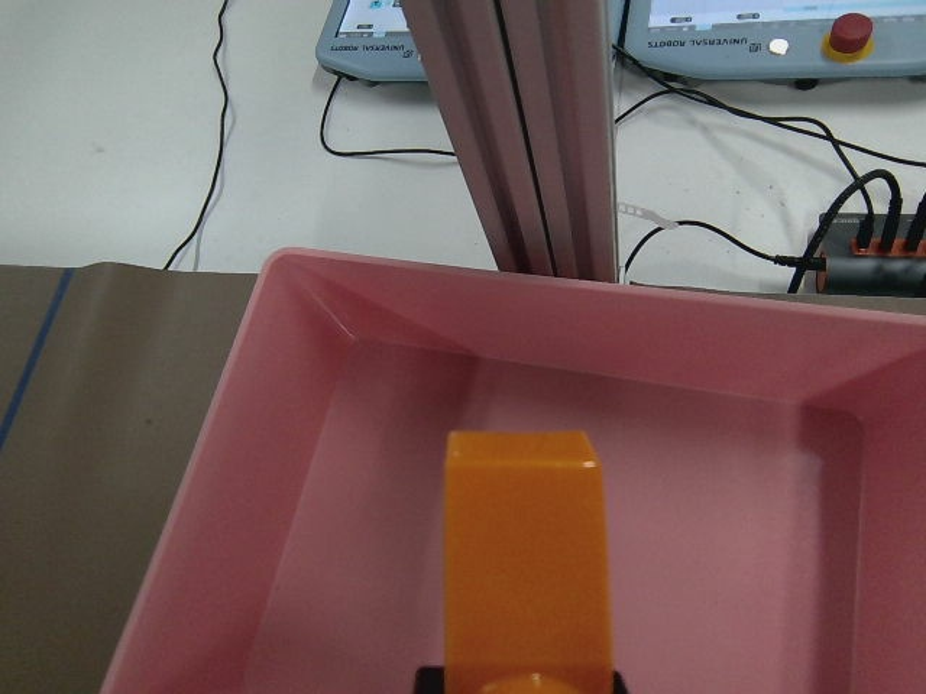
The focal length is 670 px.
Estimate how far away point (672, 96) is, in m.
0.588
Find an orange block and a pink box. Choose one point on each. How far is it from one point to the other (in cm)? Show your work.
Orange block: pixel (525, 548), depth ≈ 11.9 cm
Pink box: pixel (754, 425), depth ≈ 36.1 cm
Offset across the image ≈ 14.6 cm
Depth offset = 36.1 − 11.9 = 24.2 cm
Straight-line distance = √(offset across the image² + depth offset²) = √(14.6² + 24.2²) = 28.3 cm
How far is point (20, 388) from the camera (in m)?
0.496
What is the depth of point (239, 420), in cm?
34.3
